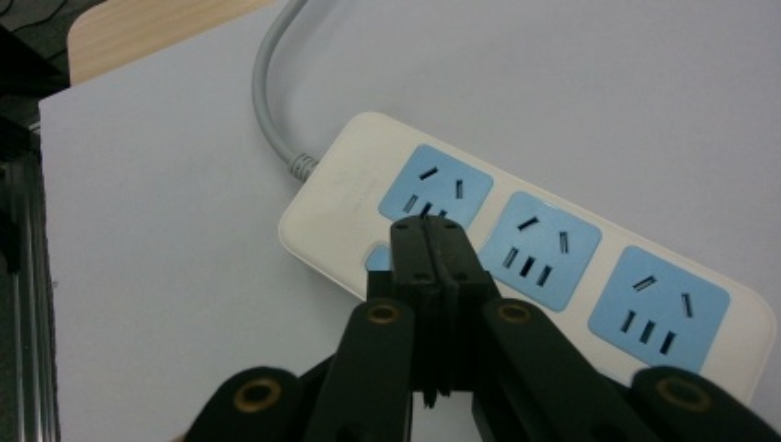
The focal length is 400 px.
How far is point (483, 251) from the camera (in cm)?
14.4
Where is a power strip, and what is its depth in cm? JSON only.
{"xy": [643, 308], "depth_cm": 13.0}
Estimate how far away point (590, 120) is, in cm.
18.7
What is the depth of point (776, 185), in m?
0.165
